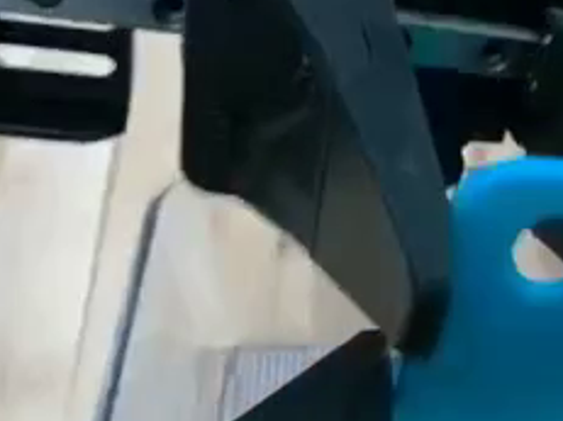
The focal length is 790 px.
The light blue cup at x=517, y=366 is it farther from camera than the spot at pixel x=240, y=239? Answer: No
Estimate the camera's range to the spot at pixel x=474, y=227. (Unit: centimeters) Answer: 9.1
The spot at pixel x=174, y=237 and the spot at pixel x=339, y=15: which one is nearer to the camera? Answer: spot at pixel x=339, y=15
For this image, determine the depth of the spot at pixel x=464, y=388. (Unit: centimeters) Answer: 10.1
